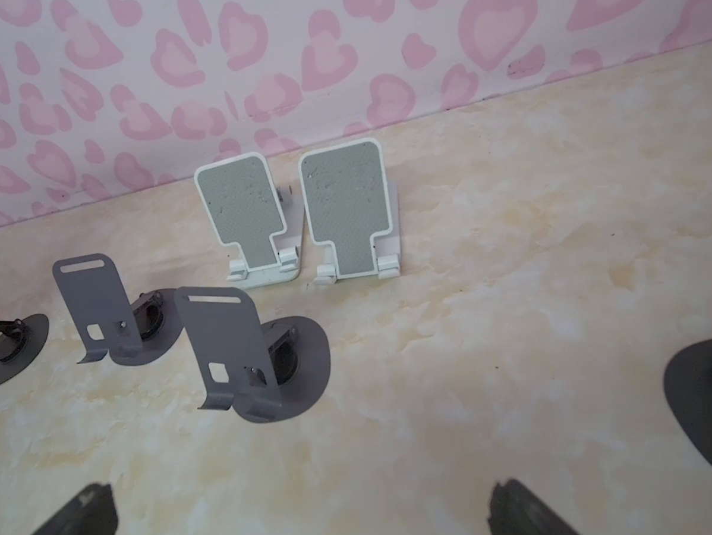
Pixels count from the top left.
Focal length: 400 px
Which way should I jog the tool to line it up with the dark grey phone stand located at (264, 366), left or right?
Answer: For the dark grey phone stand located at (264, 366), it's left.
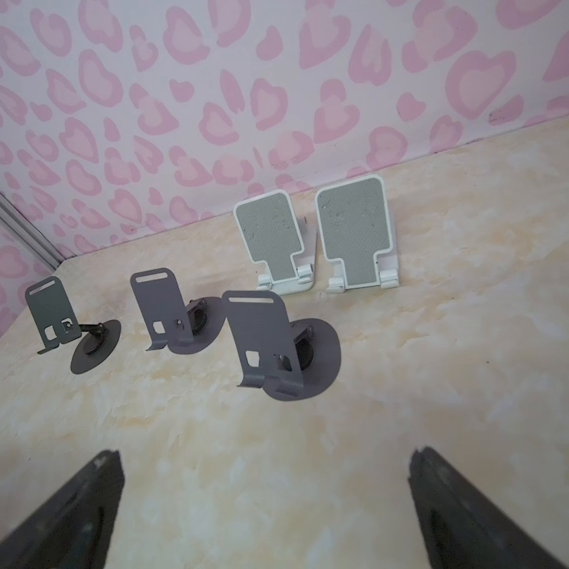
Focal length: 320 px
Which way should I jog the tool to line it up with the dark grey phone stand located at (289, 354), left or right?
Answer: For the dark grey phone stand located at (289, 354), it's right.
